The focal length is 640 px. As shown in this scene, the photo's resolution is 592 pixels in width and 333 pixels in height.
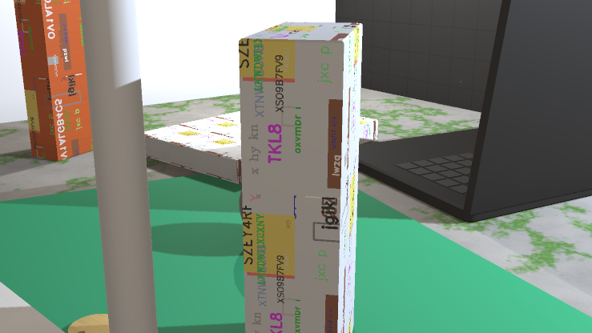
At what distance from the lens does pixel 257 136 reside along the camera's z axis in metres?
0.238

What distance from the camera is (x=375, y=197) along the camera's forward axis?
55.8 centimetres

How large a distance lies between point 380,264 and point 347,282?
137 millimetres

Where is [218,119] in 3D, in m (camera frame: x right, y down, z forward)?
(-0.089, -0.053, 0.736)

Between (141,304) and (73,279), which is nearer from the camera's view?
(141,304)

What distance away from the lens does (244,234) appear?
250mm

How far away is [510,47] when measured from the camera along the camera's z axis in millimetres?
446

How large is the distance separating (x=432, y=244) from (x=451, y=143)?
254mm

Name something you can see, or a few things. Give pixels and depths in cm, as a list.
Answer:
- laptop (549, 98): 48.5 cm
- box (54, 74): 64.0 cm
- key (90, 330): 34.0 cm

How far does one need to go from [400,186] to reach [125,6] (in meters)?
0.387

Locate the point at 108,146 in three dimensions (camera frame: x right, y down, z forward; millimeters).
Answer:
(-67, -7, 230)

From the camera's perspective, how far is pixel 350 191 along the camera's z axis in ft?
0.927

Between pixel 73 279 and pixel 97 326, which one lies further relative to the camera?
pixel 73 279

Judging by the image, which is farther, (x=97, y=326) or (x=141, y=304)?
(x=97, y=326)

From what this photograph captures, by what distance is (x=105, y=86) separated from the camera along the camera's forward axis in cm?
22.4

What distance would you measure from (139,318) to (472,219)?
0.317 m

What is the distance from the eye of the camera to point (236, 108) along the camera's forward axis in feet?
3.019

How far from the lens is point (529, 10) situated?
17.33 inches
